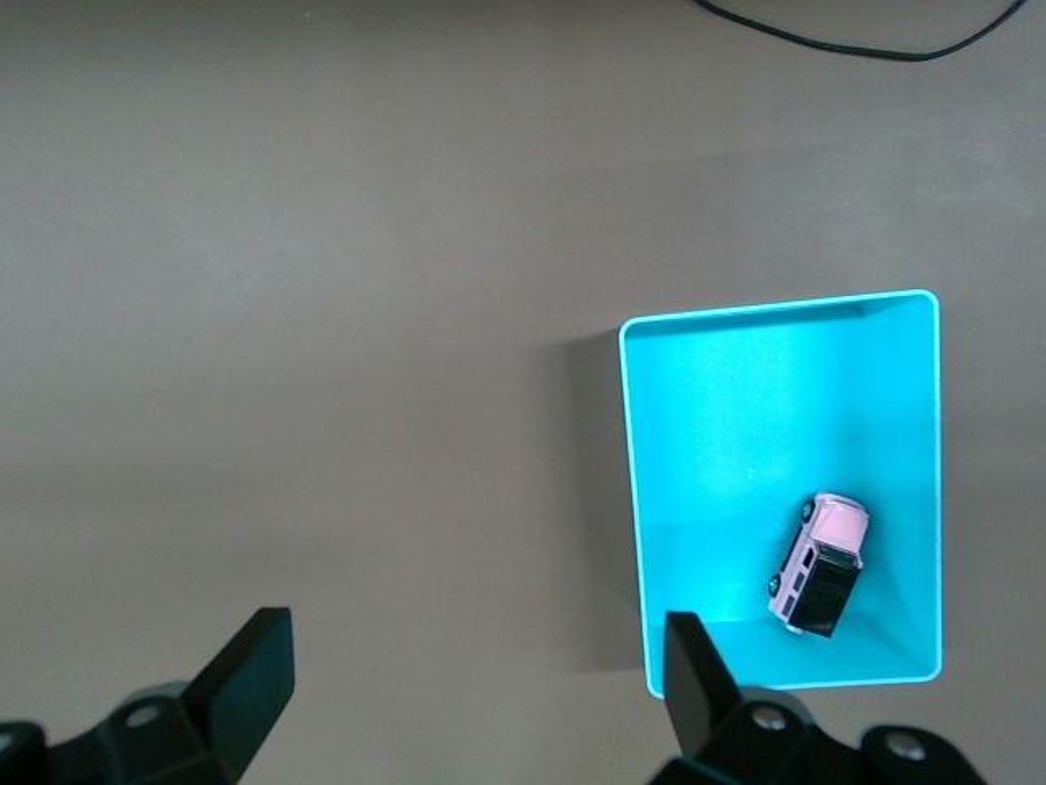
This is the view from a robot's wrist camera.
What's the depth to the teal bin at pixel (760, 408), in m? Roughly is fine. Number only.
0.59

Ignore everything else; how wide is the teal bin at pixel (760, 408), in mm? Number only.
253

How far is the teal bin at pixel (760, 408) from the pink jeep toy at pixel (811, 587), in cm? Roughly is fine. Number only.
17

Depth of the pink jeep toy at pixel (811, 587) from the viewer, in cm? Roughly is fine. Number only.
56

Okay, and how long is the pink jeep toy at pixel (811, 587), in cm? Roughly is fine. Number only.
13

